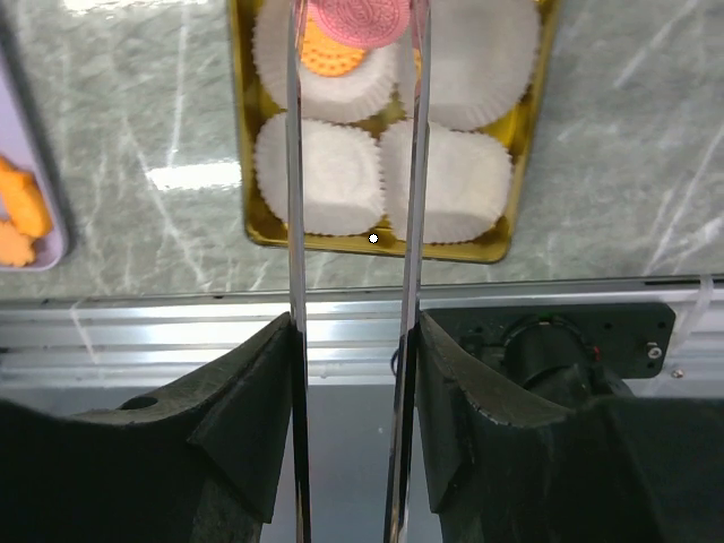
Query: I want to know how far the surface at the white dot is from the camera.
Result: 12.3 inches
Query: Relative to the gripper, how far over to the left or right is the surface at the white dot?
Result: 0.2 inches right
